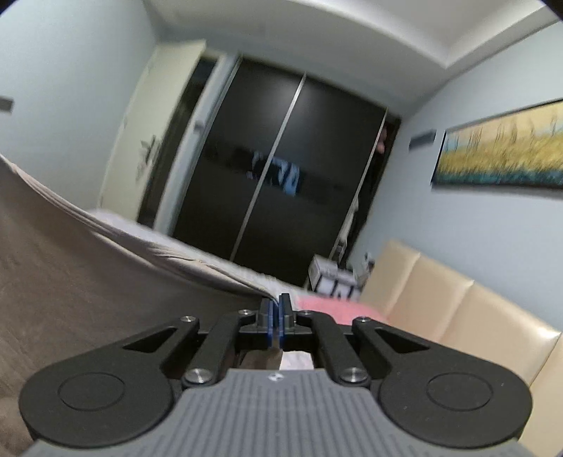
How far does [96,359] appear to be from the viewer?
0.171ft

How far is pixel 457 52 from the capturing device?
1.27 metres

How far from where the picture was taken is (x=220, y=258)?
8.956 ft

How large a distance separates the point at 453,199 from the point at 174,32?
3.24 m

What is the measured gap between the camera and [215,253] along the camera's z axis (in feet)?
8.98

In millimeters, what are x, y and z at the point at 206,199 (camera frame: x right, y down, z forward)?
(-743, -373, 2670)

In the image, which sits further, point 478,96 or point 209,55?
point 209,55

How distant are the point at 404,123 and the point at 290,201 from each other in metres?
1.52

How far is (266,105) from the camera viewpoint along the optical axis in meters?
2.50

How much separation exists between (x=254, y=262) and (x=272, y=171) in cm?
95.2

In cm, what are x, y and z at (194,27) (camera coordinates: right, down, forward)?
(-92.7, -231.0, 215.0)

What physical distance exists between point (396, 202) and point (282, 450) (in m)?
2.30

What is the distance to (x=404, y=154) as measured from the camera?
219.1 centimetres

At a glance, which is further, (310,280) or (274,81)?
(274,81)

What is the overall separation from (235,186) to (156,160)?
86.2 cm

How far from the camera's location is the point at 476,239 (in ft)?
3.17

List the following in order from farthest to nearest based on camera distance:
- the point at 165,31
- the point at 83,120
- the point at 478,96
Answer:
the point at 165,31
the point at 83,120
the point at 478,96

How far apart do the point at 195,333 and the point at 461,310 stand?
43.15 inches

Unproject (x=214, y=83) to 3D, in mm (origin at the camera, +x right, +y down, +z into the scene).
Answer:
(-669, -1593, 2377)

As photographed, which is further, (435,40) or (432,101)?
(432,101)

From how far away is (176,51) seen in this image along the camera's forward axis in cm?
212.8

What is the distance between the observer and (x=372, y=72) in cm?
208.4

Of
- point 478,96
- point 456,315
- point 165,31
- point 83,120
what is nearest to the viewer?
point 456,315
